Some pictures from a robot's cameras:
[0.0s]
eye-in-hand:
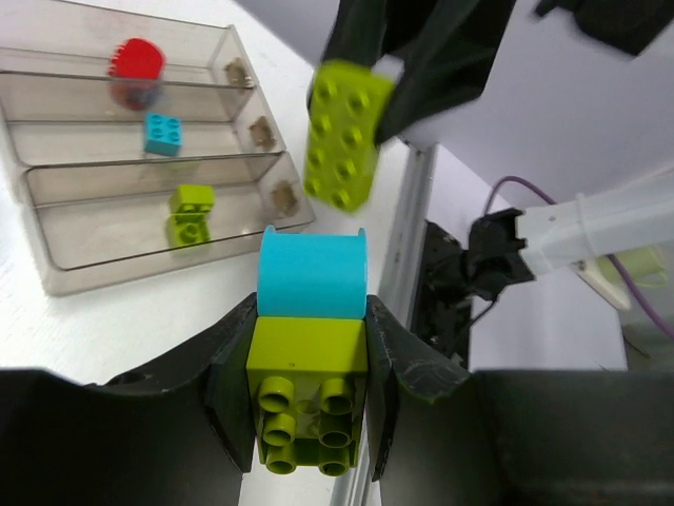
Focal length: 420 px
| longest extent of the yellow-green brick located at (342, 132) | 6.3 cm. |
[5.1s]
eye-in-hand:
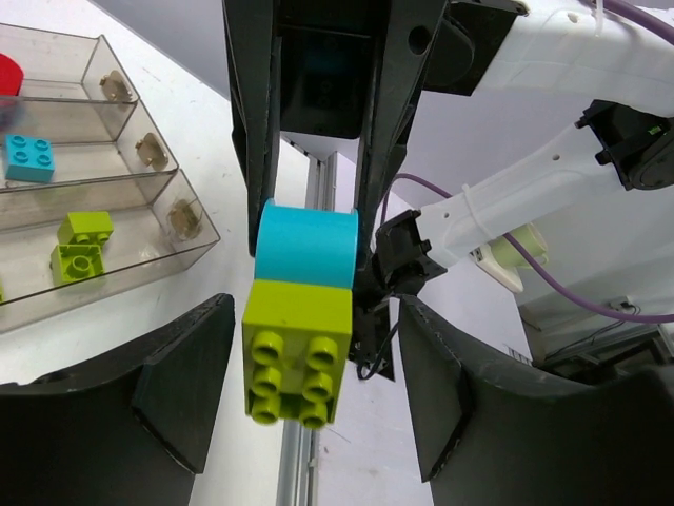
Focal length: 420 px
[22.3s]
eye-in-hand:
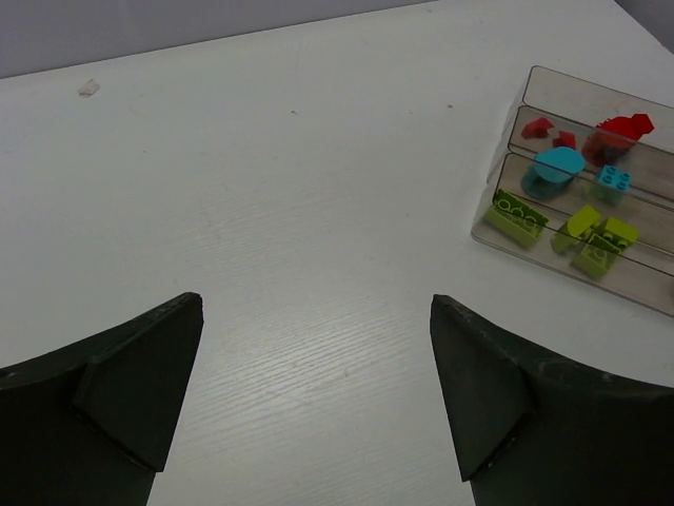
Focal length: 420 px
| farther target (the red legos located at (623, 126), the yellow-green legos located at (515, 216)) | The red legos. |
